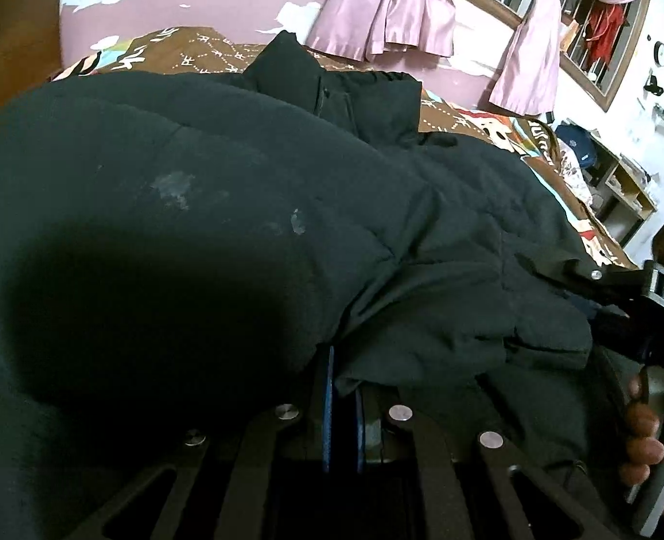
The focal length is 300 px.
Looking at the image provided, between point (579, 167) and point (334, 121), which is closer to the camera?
point (334, 121)

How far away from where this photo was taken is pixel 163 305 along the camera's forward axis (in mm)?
92

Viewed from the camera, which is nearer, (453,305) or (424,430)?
(424,430)

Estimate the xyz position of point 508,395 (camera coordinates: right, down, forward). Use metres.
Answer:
(0.091, 0.065, 0.124)

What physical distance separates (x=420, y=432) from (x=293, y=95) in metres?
0.294

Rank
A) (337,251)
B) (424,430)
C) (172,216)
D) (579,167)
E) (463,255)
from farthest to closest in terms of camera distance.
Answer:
(579,167) > (463,255) > (337,251) > (172,216) > (424,430)

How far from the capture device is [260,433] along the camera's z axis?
0.068 metres

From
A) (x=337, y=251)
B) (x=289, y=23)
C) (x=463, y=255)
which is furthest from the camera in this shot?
(x=289, y=23)

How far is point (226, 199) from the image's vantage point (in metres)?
0.106

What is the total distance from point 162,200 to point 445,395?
14.7 centimetres

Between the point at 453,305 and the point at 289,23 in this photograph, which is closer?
the point at 453,305

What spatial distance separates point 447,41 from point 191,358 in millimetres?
1152

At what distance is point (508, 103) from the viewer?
3.032ft

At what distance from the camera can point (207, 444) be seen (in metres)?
0.062

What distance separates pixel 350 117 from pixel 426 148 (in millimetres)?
91

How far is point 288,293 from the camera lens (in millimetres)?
107

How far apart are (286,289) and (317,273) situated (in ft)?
0.048

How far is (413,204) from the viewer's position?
14.9 cm

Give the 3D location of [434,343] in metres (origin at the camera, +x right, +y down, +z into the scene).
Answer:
(0.044, 0.031, 0.119)

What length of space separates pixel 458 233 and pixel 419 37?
38.57 inches

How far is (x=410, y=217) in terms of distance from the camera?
0.149 metres

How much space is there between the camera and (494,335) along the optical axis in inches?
5.07

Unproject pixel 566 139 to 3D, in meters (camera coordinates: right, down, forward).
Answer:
(1.077, -0.616, 0.962)
